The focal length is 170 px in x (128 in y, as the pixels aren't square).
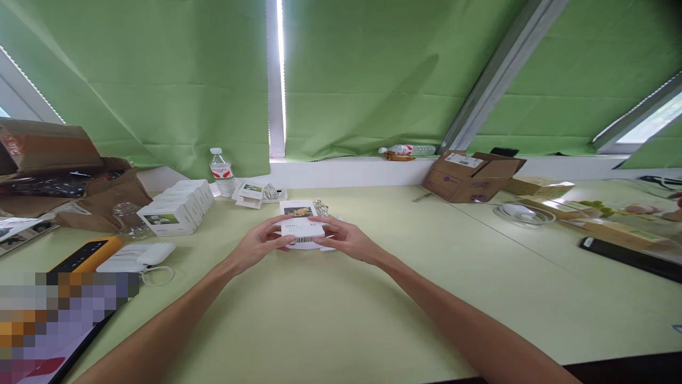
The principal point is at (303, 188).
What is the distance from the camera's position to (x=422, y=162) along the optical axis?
0.63 meters

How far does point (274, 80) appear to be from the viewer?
0.49 metres

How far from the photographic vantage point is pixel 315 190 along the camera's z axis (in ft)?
2.12

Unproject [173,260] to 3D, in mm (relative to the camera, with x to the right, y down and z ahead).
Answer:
(-274, 201, 352)

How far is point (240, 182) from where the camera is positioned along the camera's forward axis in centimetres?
62.1

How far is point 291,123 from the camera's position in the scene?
605 mm

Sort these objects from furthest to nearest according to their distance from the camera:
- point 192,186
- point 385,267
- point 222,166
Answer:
point 222,166 → point 192,186 → point 385,267

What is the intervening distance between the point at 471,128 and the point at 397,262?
75.9 centimetres

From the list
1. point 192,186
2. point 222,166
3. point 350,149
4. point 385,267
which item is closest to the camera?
point 385,267

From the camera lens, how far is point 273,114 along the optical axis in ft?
1.82

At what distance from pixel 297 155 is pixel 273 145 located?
0.337 ft

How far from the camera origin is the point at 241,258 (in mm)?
267

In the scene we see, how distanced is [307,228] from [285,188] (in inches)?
13.14

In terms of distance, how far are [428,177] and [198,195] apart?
0.83m

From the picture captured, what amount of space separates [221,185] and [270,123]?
13.39 inches

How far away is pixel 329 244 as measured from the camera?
0.29 meters

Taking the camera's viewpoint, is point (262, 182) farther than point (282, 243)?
Yes

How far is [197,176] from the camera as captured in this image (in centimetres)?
54.8

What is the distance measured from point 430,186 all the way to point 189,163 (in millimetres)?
877

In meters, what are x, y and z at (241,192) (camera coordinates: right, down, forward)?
(-0.199, 0.015, 0.539)

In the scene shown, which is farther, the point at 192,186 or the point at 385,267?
the point at 192,186

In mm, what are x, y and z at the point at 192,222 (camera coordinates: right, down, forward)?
(-287, 116, 430)
